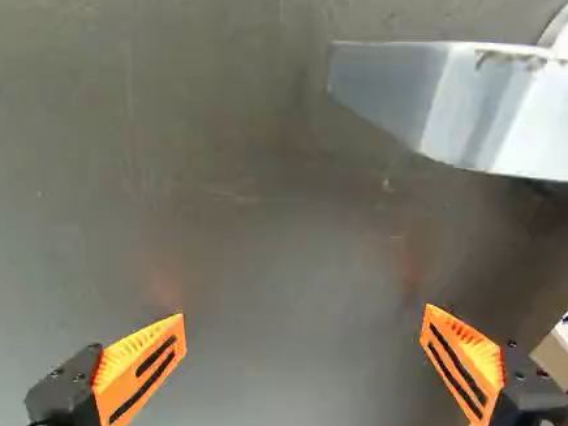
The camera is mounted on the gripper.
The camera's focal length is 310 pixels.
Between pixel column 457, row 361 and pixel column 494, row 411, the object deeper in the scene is pixel column 457, row 361.
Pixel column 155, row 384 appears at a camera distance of 14 centimetres.
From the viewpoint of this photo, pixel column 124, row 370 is 12 centimetres away.
